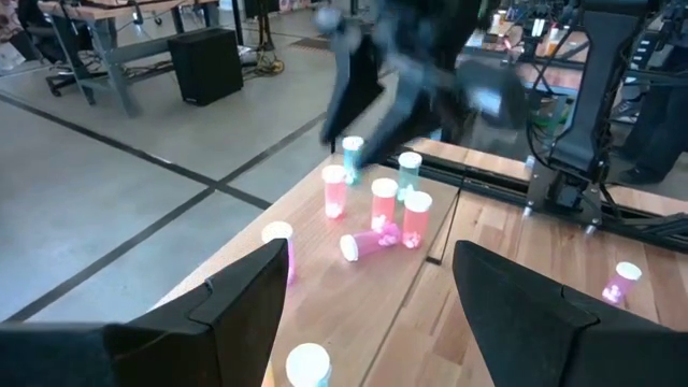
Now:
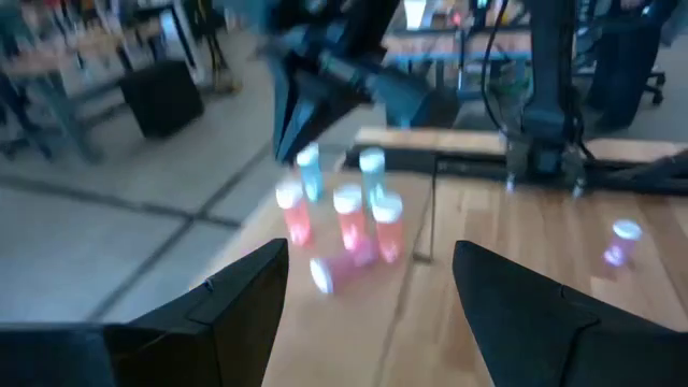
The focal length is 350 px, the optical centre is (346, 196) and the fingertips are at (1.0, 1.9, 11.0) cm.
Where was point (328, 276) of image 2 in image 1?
[355, 249]
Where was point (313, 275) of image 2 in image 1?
[341, 247]
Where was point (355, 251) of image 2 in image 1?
[381, 233]
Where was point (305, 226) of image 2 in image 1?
[340, 203]
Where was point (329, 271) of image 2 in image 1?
[356, 245]
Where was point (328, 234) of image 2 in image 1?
[356, 217]
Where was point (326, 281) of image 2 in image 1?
[352, 252]
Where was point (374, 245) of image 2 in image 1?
[399, 232]
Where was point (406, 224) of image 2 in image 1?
[429, 222]
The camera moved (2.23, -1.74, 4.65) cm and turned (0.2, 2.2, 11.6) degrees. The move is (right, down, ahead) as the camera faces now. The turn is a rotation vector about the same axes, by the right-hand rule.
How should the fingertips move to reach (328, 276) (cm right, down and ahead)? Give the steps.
In image 1: (355, 249)
Lens distortion: small
Without the rotation = (355, 249) rotated by (-0.2, -2.2, -11.6) degrees = (352, 249)
Parallax in y = 249 - 276 = -27 px
Pixels from centre = 249 - 196 = 53 px
Depth = (focal length * move down - pixels from centre * move ahead) / parallax = (350 * (-1.74) - 53 * 4.65) / (-27) = (-609 - 246.45) / (-27) = -855.45 / (-27) = 31.7 cm
Right of the camera = (x - centre x) * depth / focal length = (328 - 346) * 31.7 / 350 = -1.6 cm
Down from the camera = (y - centre y) * depth / focal length = (276 - 196) * 31.7 / 350 = 7.2 cm
From the fingertips = (right, down, depth) - fingertips = (-1.6, 7.2, 31.7) - (1.0, 1.9, 11.0) = (-2.6, 5.3, 20.7) cm
Between the fingers? no
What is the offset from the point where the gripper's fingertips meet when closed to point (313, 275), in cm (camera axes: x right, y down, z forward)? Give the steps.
In image 1: (341, 247)
Lens distortion: small
Without the rotation = (341, 247) rotated by (-0.2, -2.2, -11.6) degrees = (338, 250)
Parallax in x = 338 - 313 = 25 px
Pixels from centre = 338 - 346 = -8 px
Depth = (focal length * move right - pixels from centre * move ahead) / parallax = (350 * 2.23 - (-8) * 4.65) / 25 = (780.5 - (-37.2)) / 25 = 817.7 / 25 = 32.7 cm
Right of the camera = (x - centre x) * depth / focal length = (313 - 346) * 32.7 / 350 = -3.1 cm
Down from the camera = (y - centre y) * depth / focal length = (275 - 196) * 32.7 / 350 = 7.4 cm
From the fingertips = (right, down, depth) - fingertips = (-3.1, 7.4, 32.7) - (1.0, 1.9, 11.0) = (-4.1, 5.5, 21.7) cm
Between the fingers? no
